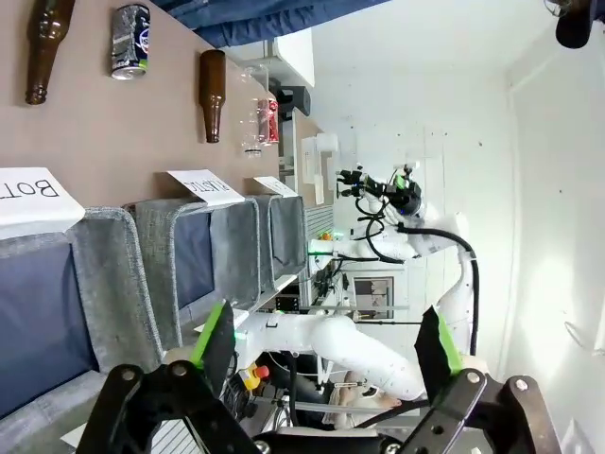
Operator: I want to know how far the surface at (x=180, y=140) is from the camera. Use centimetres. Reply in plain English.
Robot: Its depth is about 58.6 centimetres.
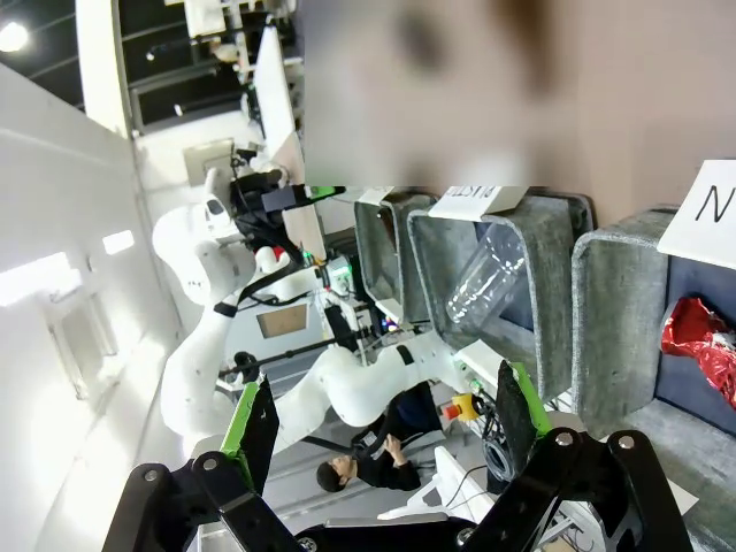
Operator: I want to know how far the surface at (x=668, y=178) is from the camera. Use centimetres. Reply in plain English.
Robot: Its depth is about 29.0 centimetres.
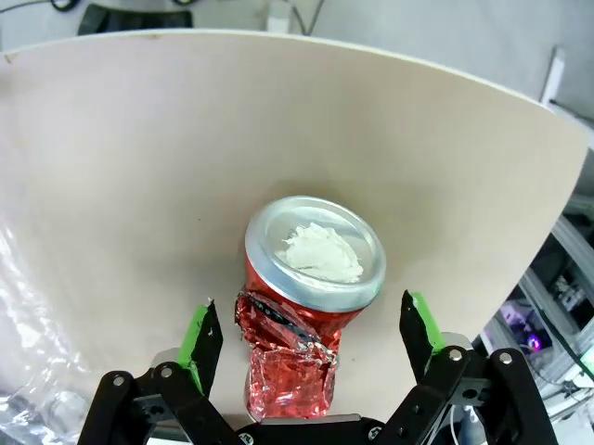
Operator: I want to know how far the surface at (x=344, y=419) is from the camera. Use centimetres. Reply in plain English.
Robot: Its depth is about 8.1 centimetres.
